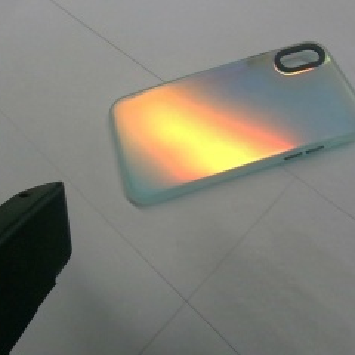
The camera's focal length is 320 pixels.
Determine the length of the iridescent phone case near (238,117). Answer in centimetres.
Somewhere around 15.4 centimetres.
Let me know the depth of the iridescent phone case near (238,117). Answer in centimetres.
Roughly 20.4 centimetres from the viewpoint.
